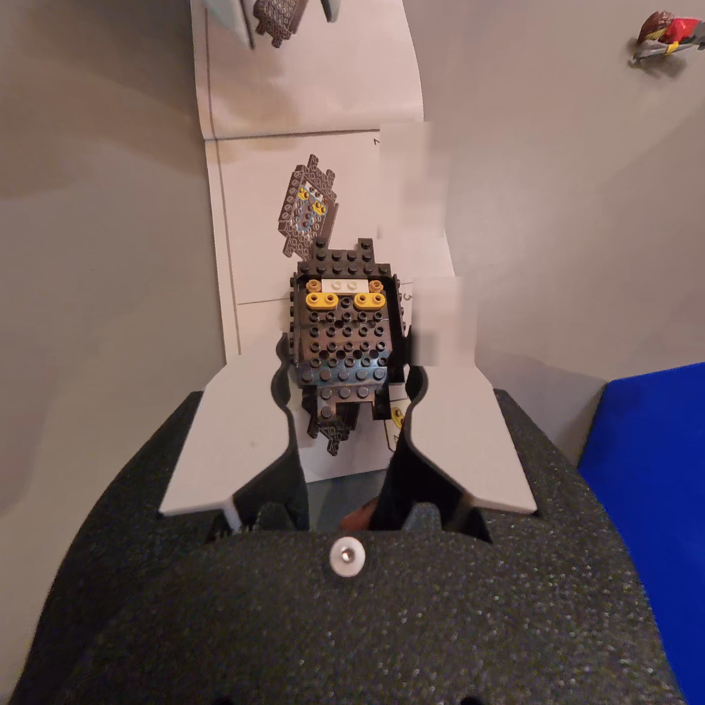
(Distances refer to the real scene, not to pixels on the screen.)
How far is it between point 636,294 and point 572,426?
0.297 feet

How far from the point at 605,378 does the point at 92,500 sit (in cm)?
26.9

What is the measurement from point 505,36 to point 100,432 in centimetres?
33.9

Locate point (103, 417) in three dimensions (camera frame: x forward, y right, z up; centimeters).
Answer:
(14.3, -12.0, -3.1)

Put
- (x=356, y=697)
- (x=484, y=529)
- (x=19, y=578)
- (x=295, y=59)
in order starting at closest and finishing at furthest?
(x=356, y=697)
(x=484, y=529)
(x=19, y=578)
(x=295, y=59)

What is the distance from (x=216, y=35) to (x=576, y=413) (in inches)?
11.94

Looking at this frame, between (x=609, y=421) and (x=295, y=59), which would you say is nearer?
(x=609, y=421)

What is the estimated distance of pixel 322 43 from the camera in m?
0.184

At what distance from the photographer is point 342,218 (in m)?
0.167

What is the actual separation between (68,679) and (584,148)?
0.294 m

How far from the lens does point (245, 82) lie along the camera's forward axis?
174 mm

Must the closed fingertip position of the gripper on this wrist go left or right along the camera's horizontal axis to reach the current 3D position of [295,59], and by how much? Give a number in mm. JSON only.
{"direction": "left", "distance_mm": 34}

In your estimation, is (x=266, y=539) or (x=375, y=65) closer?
(x=266, y=539)

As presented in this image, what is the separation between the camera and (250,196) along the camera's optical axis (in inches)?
6.47

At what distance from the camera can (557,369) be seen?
16.4 centimetres

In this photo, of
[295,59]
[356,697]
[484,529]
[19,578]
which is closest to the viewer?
[356,697]

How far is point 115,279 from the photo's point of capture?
0.154 metres

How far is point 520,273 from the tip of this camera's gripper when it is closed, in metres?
0.109

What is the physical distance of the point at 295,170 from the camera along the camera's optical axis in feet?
0.553

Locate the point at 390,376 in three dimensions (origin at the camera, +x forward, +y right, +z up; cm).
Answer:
(14.0, 1.8, -1.1)

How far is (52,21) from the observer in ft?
0.570

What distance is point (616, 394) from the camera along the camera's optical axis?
15.4 centimetres

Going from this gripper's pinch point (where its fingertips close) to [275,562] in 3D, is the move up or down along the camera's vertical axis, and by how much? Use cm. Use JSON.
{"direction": "down", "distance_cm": 4.4}

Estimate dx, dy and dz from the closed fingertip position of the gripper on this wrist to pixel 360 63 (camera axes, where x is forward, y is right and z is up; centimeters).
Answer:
(4.0, 0.6, 17.0)

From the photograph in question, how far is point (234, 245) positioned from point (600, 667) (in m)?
0.184

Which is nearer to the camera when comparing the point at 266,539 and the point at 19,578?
the point at 266,539

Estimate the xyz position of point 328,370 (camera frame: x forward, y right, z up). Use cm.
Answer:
(13.5, -1.1, -0.8)
